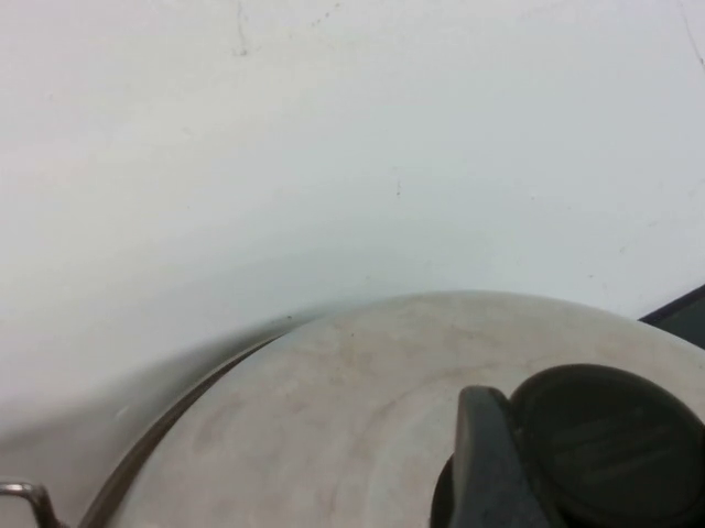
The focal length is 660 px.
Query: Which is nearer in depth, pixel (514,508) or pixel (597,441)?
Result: pixel (514,508)
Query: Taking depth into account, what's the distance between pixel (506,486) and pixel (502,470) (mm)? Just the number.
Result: 4
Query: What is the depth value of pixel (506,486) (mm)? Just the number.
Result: 80
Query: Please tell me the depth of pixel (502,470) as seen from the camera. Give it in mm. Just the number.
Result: 84
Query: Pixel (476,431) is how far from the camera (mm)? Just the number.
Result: 94
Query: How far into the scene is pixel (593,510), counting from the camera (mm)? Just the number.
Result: 95
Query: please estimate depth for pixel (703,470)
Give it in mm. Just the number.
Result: 100
